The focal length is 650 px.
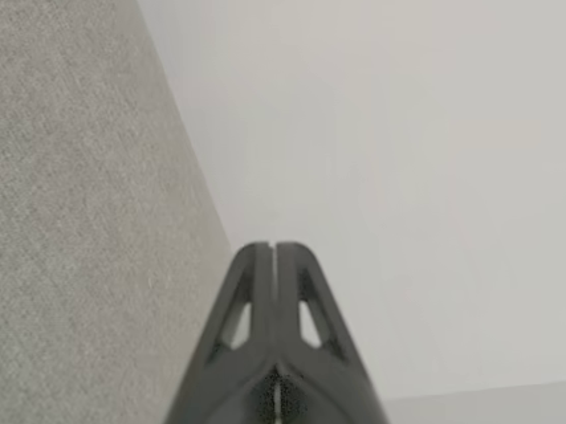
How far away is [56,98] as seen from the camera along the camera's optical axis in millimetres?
248

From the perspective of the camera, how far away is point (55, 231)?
0.233 m

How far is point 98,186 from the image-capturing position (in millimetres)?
267

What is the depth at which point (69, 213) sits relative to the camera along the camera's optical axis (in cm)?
24.2

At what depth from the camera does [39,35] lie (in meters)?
0.246

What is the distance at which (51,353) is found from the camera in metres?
0.219

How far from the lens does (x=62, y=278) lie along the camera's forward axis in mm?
232

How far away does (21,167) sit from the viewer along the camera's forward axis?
221 millimetres

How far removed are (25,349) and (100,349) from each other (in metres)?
0.040

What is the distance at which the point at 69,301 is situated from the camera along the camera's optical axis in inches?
9.18

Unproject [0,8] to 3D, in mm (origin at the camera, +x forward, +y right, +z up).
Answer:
(224, -102, 73)

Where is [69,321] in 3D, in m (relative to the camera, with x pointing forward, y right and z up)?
(0.232, -0.076, -0.039)

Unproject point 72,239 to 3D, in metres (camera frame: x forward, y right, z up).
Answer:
(0.241, -0.079, -0.010)
